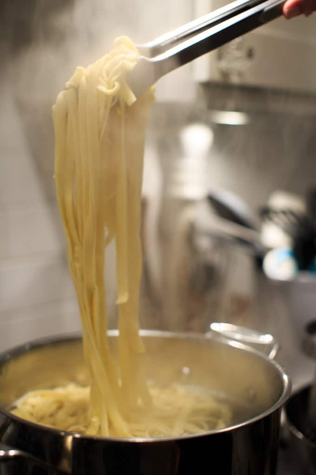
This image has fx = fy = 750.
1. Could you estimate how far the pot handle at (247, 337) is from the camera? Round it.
~78cm
